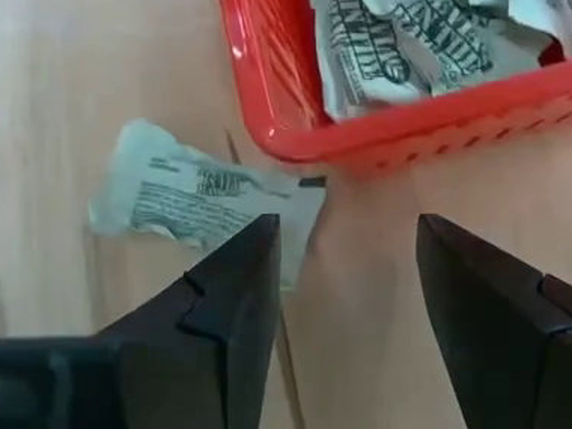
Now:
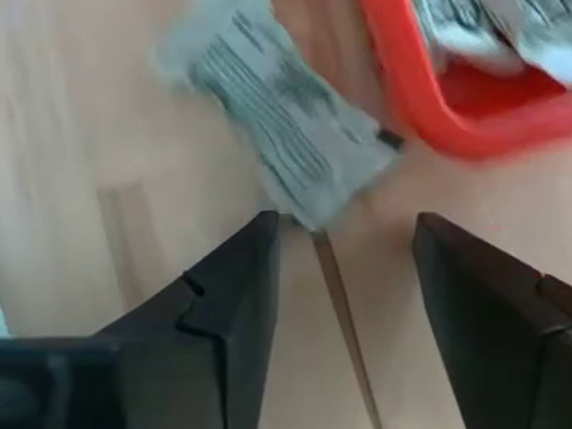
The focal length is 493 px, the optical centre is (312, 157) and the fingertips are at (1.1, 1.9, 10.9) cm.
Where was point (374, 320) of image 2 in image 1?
[318, 379]
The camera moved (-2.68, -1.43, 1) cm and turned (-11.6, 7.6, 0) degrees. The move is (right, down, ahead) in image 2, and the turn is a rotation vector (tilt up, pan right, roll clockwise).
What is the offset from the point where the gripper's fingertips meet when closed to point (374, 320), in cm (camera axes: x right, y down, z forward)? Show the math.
In image 1: (318, 379)
Lens distortion: small
With the camera's turn undone = (318, 379) rotated by (11.6, -7.6, 0) degrees = (254, 269)
Parallax in x = 254 - 374 = -120 px
Pixels from centre = 254 - 312 = -58 px
Depth = (focal length * move right - pixels from centre * move ahead) / parallax = (493 * (-2.68) - (-58) * 1) / (-120) = (-1321.24 - (-58)) / (-120) = -1263.24 / (-120) = 10.5 cm
Right of the camera = (x - centre x) * depth / focal length = (374 - 312) * 10.5 / 493 = 1.3 cm
Down from the camera = (y - centre y) * depth / focal length = (320 - 157) * 10.5 / 493 = 3.5 cm
From the fingertips = (right, down, depth) - fingertips = (1.3, 3.5, 10.5) - (1.1, 1.9, 10.9) = (0.2, 1.6, -0.4) cm
Would closing now pinch that exact spot? maybe
